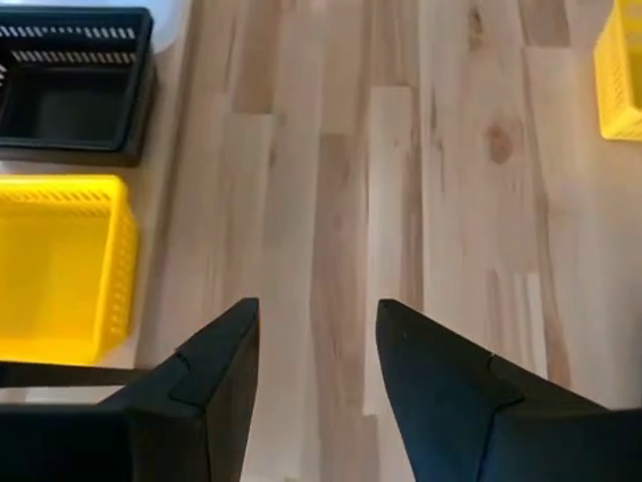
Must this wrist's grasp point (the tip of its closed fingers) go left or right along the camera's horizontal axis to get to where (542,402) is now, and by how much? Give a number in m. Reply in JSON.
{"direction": "right", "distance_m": 0.029}

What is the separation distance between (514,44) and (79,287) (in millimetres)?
434

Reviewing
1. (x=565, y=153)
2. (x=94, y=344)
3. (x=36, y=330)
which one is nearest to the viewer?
(x=94, y=344)

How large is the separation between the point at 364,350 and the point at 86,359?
195 mm

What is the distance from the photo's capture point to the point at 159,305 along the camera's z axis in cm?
34.5

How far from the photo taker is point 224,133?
1.274 ft

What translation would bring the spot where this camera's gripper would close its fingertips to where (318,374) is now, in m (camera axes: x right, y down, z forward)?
(-0.003, 0.082, 0.221)

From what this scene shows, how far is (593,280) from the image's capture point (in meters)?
0.350

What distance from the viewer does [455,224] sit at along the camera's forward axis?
363 millimetres

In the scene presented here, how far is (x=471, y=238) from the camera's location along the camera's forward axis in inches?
14.16

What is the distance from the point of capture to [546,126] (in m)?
0.387

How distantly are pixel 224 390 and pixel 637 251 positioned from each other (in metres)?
0.393

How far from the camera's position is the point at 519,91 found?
15.62 inches

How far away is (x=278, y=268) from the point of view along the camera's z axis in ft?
1.161

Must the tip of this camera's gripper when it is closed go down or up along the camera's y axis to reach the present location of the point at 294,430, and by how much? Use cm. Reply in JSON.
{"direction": "down", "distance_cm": 12.1}

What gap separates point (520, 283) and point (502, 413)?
0.318 metres

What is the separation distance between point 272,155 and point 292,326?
5.87 inches

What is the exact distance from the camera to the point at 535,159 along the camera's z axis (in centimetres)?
37.8

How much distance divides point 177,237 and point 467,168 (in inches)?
9.97

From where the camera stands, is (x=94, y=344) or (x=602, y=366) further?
(x=602, y=366)

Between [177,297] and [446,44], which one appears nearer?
[177,297]

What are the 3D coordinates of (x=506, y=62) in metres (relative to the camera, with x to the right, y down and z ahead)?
(0.167, -0.162, 0.405)

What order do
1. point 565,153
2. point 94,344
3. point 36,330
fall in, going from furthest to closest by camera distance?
point 565,153, point 36,330, point 94,344

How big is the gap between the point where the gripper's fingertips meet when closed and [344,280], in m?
0.242

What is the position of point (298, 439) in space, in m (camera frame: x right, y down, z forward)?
(-0.017, 0.147, 0.318)

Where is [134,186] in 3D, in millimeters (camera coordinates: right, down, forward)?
(-150, -43, 336)

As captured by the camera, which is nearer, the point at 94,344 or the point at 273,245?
the point at 94,344
